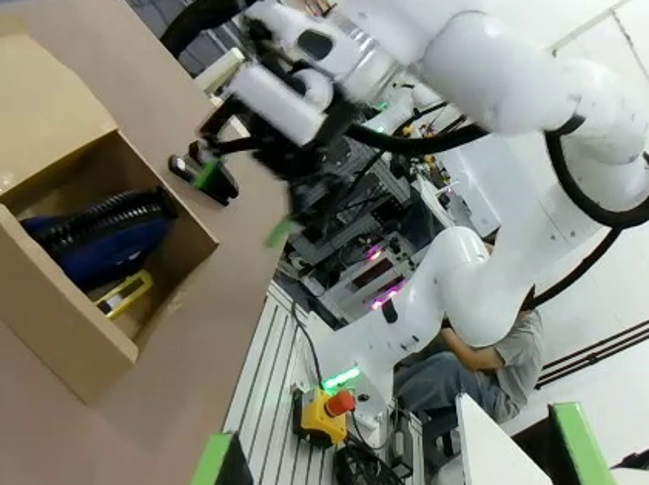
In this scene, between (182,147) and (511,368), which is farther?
(511,368)

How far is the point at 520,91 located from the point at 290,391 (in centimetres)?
67.1

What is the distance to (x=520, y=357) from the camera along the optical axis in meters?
2.334

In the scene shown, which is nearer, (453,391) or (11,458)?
(11,458)

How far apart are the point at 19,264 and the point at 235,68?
1.183m

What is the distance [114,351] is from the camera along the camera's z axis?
1.428 feet

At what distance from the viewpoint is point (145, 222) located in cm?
54.0

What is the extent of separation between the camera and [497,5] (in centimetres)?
372.9

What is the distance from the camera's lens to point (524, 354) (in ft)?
7.676

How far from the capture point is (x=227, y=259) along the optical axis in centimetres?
80.4

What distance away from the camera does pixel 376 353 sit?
3.281ft

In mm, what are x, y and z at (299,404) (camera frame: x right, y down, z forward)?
(-46, 282, 951)

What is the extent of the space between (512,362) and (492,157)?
96.3cm

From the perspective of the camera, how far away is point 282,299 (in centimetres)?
112.9

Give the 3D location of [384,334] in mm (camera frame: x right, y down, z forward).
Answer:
(107, 166, 990)

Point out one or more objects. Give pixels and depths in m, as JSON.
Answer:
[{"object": "knife", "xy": [122, 297], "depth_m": 0.586}, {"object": "pouch", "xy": [107, 231], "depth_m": 0.483}, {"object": "box", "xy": [39, 301], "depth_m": 0.423}]

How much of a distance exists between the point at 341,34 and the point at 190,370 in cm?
39.3

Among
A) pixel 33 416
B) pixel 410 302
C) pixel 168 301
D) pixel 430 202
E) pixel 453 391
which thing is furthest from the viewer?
pixel 430 202
